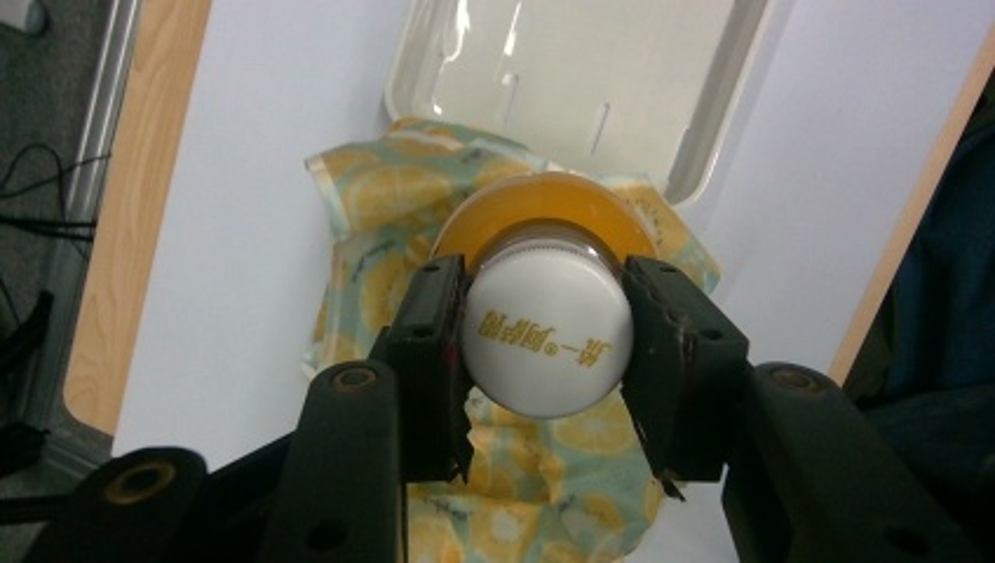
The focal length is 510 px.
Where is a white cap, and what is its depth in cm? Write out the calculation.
Pixel: (547, 322)
Edges: (546, 240), (546, 416)
Size in pixels = 416 - 240 = 176 px
Real size ≈ 3.3 cm
Depth = focal length * real size / size in pixels = 510 * 3.3 / 176 = 9.6 cm
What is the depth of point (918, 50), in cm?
30.7
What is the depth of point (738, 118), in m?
0.327
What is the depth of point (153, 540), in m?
0.049
